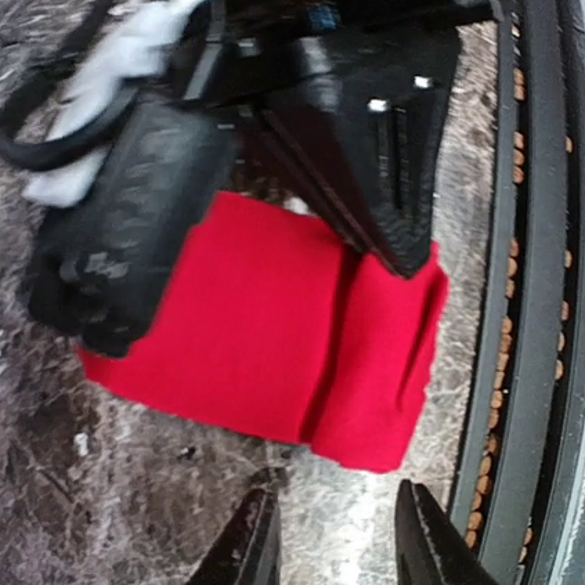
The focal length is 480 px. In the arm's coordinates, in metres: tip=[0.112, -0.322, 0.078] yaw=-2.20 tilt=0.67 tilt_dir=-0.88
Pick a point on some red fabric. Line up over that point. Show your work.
Red fabric: pixel (285, 339)
Going straight down, the gripper lands at: (299, 450)
Offset right in the picture ≈ -0.005 m
Offset up in the picture ≈ 0.039 m
Picture right, in the arm's axes = (cos(yaw), sin(yaw)) = (cos(-2.20), sin(-2.20)) = (-0.589, -0.808)
Picture up, in the arm's axes = (-sin(yaw), cos(yaw)) = (0.808, -0.589)
Move = offset right × picture right + offset up × picture up = -0.005 × (-0.589, -0.808) + 0.039 × (0.808, -0.589) = (0.034, -0.019) m
Goal = tip + move = (0.112, -0.322) + (0.034, -0.019) = (0.146, -0.341) m
Length of the move = √(0.034² + (-0.019)²) = 0.039 m
Lined up before the move (within 0.02 m)? 0.039 ≥ 0.02, so no
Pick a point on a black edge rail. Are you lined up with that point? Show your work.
Black edge rail: pixel (542, 201)
Going straight down, the gripper lands at: (299, 450)
Offset right in the picture ≈ 0.107 m
Offset up in the picture ≈ 0.095 m
Picture right, in the arm's axes = (cos(yaw), sin(yaw)) = (cos(-2.20), sin(-2.20)) = (-0.589, -0.808)
Picture up, in the arm's axes = (-sin(yaw), cos(yaw)) = (0.808, -0.589)
Move = offset right × picture right + offset up × picture up = 0.107 × (-0.589, -0.808) + 0.095 × (0.808, -0.589) = (0.014, -0.142) m
Goal = tip + move = (0.112, -0.322) + (0.014, -0.142) = (0.126, -0.464) m
Length of the move = √(0.014² + (-0.142)²) = 0.143 m
Lined up (within 0.02 m)? 0.143 ≥ 0.02, so no
